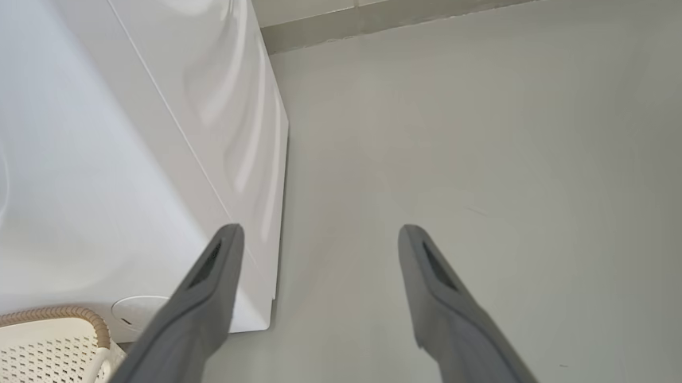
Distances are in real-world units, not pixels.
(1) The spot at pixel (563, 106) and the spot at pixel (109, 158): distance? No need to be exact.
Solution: 65 centimetres
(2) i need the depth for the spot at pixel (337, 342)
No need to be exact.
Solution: 45 centimetres
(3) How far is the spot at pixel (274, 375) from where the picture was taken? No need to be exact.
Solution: 44 centimetres
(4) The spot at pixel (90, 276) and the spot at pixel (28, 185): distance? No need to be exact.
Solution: 13 centimetres
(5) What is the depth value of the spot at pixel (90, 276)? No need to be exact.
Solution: 36 centimetres
